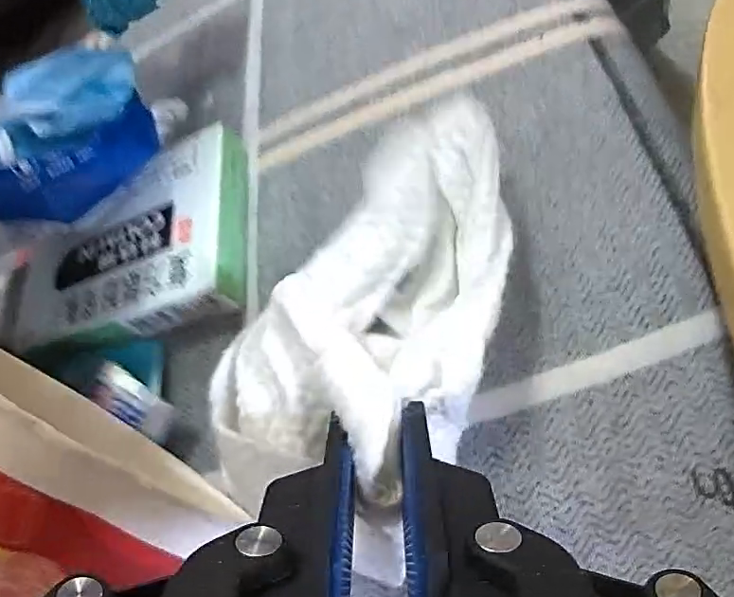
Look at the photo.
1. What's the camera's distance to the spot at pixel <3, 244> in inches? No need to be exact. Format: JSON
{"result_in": 6}
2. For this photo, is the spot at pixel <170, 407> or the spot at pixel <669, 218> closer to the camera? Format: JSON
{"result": "spot at pixel <669, 218>"}
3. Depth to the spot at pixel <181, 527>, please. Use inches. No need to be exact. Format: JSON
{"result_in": 5}
